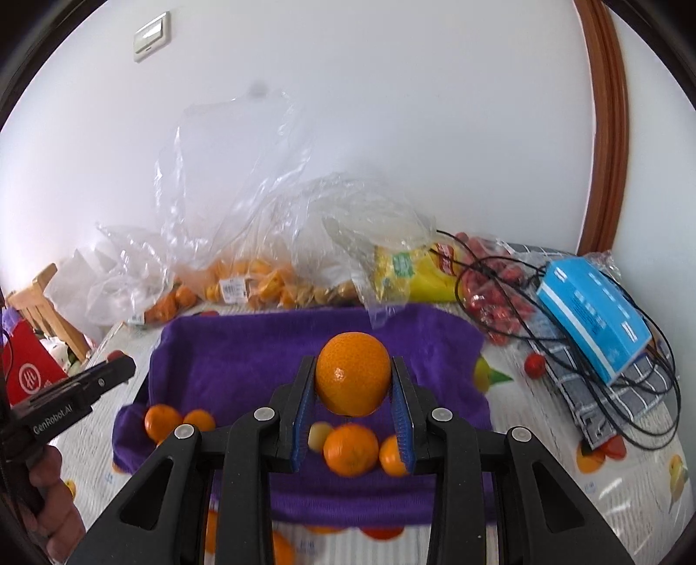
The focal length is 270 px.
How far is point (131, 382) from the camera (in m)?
0.266
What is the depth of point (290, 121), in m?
0.259
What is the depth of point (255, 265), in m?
0.344
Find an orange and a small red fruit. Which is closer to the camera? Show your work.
Orange: pixel (353, 365), depth ≈ 10.2 cm
Small red fruit: pixel (535, 363), depth ≈ 22.6 cm
Compare the depths: 10.2 < 22.6
Closer to the camera: orange
